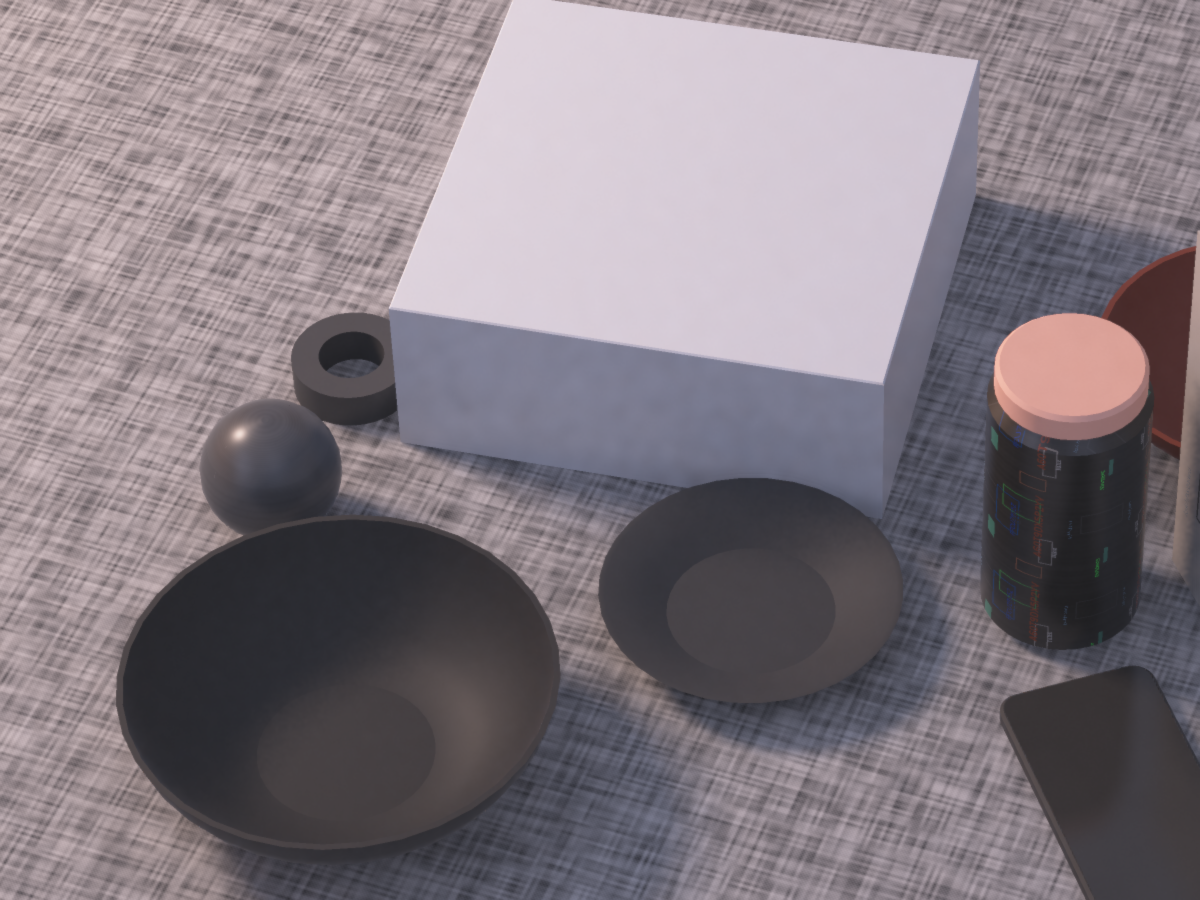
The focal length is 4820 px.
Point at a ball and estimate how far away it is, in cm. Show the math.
Position in the image: (269, 466)
Edge pixels: (201, 479), (337, 446)
Span in the image = sqrt((337 - 201)**2 + (479 - 446)**2) = 140 px
True span ~ 6.5 cm
Depth = focal length * true span / span in the image = 4820 * 6.5 / 140 = 223.8 cm
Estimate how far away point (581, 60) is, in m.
2.37
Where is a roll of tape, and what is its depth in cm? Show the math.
Position in the image: (339, 347)
Edge pixels: (293, 374), (393, 365)
Span in the image = sqrt((393 - 293)**2 + (374 - 365)**2) = 100 px
True span ~ 4.8 cm
Depth = focal length * true span / span in the image = 4820 * 4.8 / 100 = 231.4 cm
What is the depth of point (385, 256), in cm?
240.5
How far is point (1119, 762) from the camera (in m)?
2.15
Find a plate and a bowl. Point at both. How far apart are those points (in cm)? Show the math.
Plate: at (750, 590), depth ~ 223.5 cm
Bowl: at (338, 688), depth ~ 220.1 cm
Gap across the image ~ 19.4 cm
Depth gap = 223.5 - 220.1 = 3.4 cm
Distance = sqrt(gap across the image**2 + depth gap**2) = sqrt(19.4**2 + 3.4**2) = 19.7 cm
